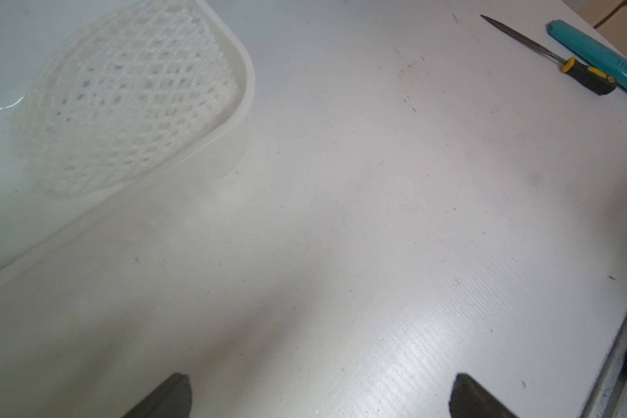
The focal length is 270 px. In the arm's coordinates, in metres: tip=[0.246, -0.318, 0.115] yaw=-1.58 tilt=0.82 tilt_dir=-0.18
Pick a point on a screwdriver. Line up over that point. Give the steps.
Screwdriver: at (584, 74)
Where the gripper would land: (295, 361)
Offset right in the image: about 0.326 m
Offset up in the image: about 0.286 m
Image right, in the arm's axes = (cos(yaw), sin(yaw)) = (cos(-1.58), sin(-1.58)) = (-0.009, -1.000)
Image up, in the arm's axes = (-sin(yaw), cos(yaw)) = (1.000, -0.009)
Move = offset right * image right + offset up * image up = 0.326 * (-0.009, -1.000) + 0.286 * (1.000, -0.009) = (0.283, -0.329) m
New position = tip + move = (0.246, -0.318) + (0.283, -0.329) = (0.529, -0.647) m
Length of the move = sqrt(0.283^2 + (-0.329)^2) = 0.434 m
Lined up already (within 0.02 m)? 0.434 >= 0.02, so no
